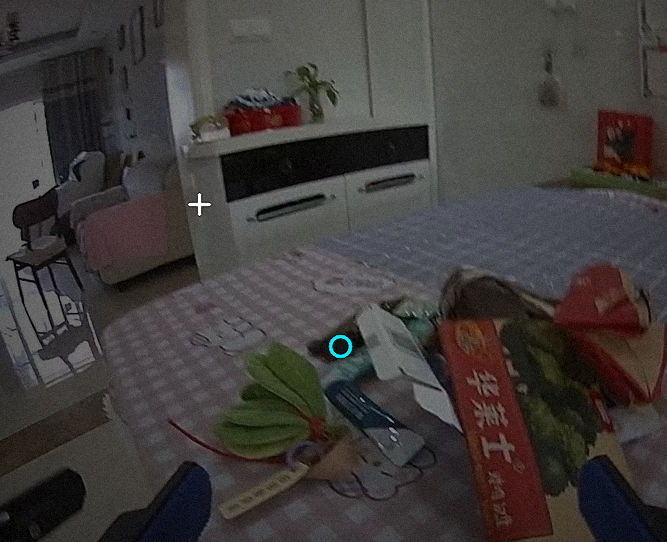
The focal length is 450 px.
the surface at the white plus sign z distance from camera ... 61.3 in.
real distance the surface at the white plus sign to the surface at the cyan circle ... 52.4 in.
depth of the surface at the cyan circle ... 14.1 in.
